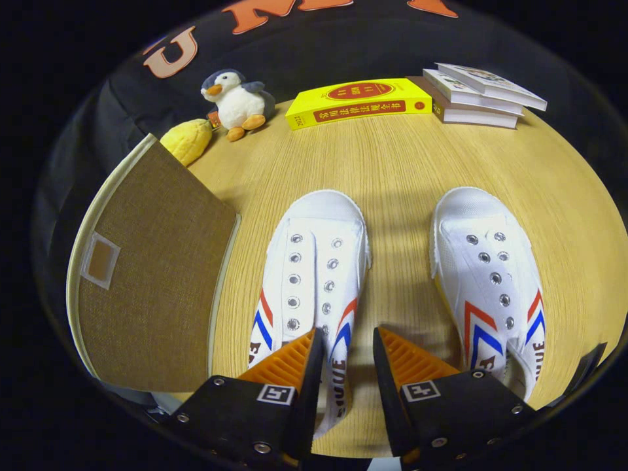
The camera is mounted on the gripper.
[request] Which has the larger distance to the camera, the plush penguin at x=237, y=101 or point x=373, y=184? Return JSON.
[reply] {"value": "plush penguin at x=237, y=101"}
